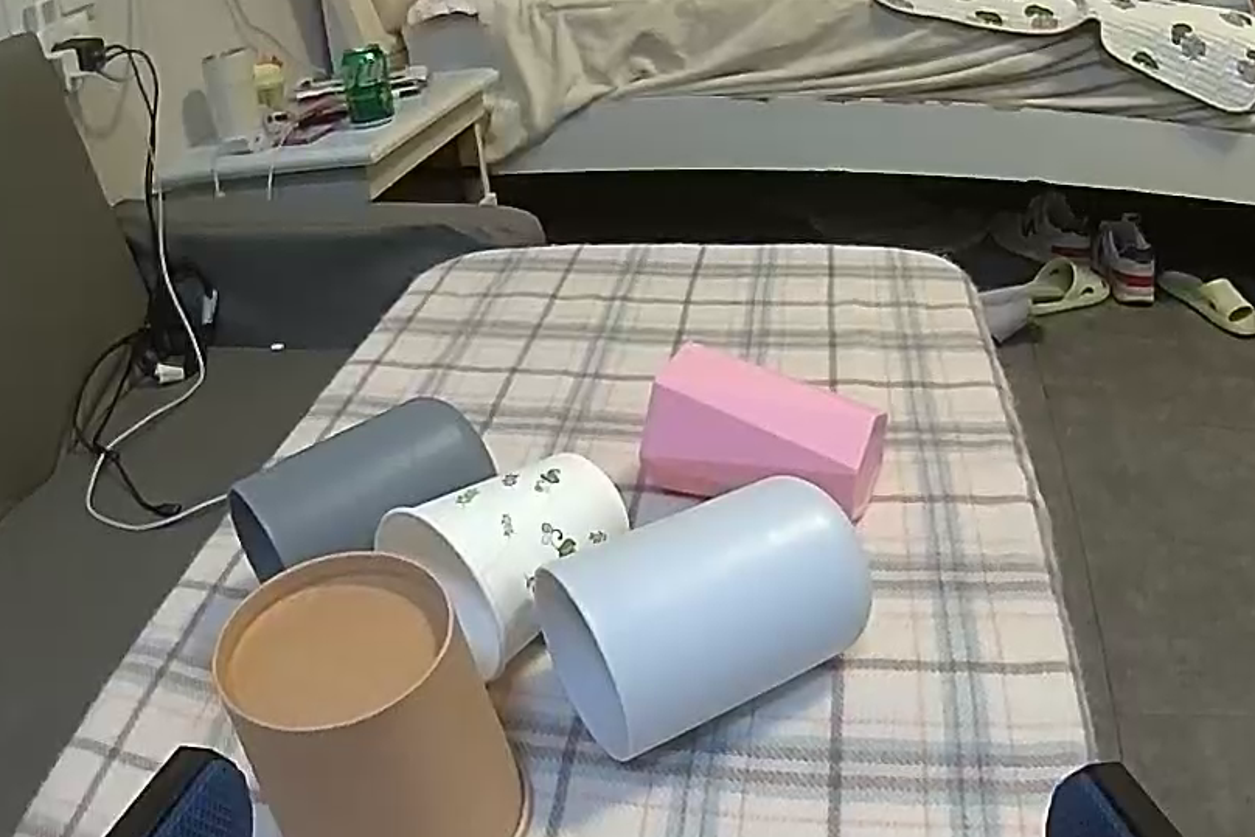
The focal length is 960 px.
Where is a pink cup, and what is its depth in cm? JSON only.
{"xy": [758, 432], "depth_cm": 40.0}
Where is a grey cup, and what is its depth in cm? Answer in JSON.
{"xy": [359, 483], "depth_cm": 36.9}
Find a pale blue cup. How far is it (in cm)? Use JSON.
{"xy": [709, 615], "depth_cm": 30.0}
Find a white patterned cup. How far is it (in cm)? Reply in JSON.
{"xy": [522, 538], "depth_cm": 34.2}
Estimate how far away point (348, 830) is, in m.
0.252
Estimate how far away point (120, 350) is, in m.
1.011
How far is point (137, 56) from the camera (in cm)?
108.9
